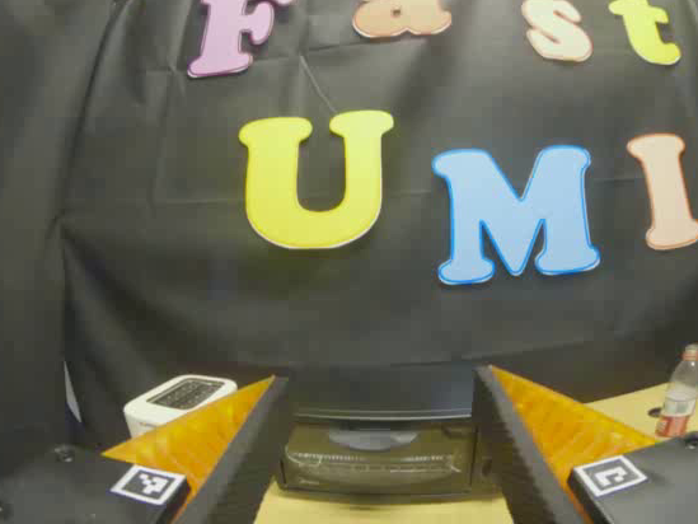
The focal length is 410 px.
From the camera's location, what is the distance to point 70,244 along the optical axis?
910mm

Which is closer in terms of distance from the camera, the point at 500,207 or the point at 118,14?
the point at 500,207

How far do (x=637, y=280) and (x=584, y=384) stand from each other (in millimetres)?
301

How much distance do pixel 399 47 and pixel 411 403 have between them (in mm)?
894

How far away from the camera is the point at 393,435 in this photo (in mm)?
508

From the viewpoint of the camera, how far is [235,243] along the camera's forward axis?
88.2 centimetres

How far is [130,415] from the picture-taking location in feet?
1.772

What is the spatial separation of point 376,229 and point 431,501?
0.610 metres

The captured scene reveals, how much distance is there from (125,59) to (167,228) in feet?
2.094

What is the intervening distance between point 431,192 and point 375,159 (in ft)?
0.485

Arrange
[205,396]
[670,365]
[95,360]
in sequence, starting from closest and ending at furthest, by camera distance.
[205,396] → [670,365] → [95,360]

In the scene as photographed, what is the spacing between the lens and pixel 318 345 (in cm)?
86.6

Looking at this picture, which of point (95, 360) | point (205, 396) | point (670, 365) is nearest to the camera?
point (205, 396)

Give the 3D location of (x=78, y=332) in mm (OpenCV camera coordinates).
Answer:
(-712, 246, 895)

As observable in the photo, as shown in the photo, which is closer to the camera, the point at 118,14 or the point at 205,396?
the point at 205,396

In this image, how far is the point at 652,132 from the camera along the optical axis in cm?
77.2

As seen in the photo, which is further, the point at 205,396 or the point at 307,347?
the point at 307,347

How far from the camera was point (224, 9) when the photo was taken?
3.099 ft

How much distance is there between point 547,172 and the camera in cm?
81.1

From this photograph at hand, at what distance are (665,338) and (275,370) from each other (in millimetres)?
933

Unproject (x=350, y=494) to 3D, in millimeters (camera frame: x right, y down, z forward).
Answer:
(-4, 419, 543)

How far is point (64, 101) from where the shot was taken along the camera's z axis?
32.70 inches

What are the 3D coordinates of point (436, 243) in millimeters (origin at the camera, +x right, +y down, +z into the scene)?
(184, -41, 840)
